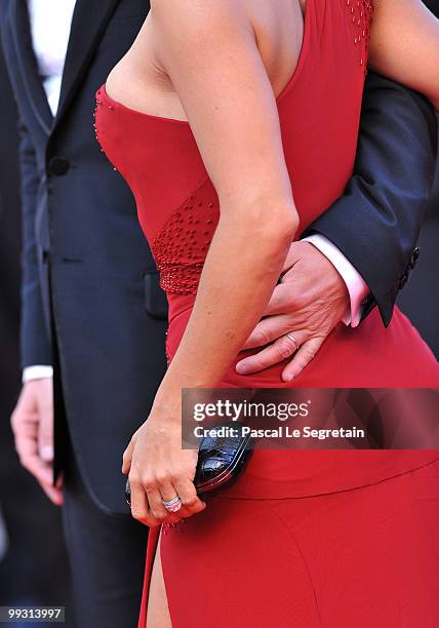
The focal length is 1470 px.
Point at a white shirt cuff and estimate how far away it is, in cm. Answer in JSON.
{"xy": [347, 276], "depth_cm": 163.5}
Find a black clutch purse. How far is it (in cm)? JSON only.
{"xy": [218, 458], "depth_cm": 152.7}
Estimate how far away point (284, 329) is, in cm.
161.3
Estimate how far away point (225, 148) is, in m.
1.451
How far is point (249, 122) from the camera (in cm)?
144.5
